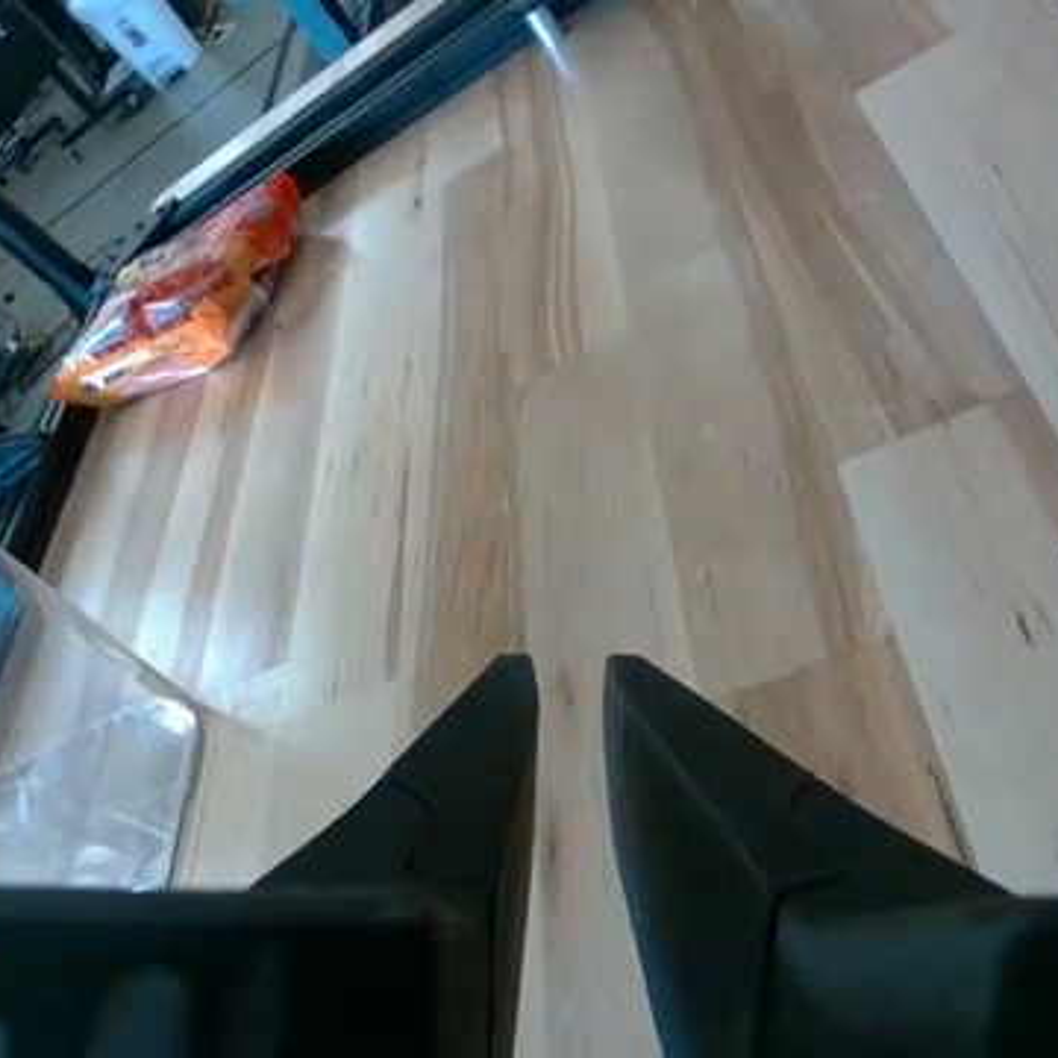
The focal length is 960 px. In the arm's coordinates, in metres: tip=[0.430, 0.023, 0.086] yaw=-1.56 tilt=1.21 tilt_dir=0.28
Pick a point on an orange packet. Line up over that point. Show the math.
Orange packet: at (180, 295)
Going straight down, the gripper lands at: (867, 961)
Offset right in the image ≈ -0.226 m
Offset up in the image ≈ 0.350 m
Image right, in the arm's axes = (cos(yaw), sin(yaw)) = (cos(-1.56), sin(-1.56)) = (0.011, -1.000)
Image up, in the arm's axes = (-sin(yaw), cos(yaw)) = (1.000, 0.011)
Move = offset right × image right + offset up × image up = -0.226 × (0.011, -1.000) + 0.350 × (1.000, 0.011) = (0.348, 0.230) m
New position = tip + move = (0.430, 0.023) + (0.348, 0.230) = (0.778, 0.253) m
Length of the move = √(0.348² + 0.230²) = 0.417 m
Lined up already (within 0.02 m)? 0.417 ≥ 0.02, so no
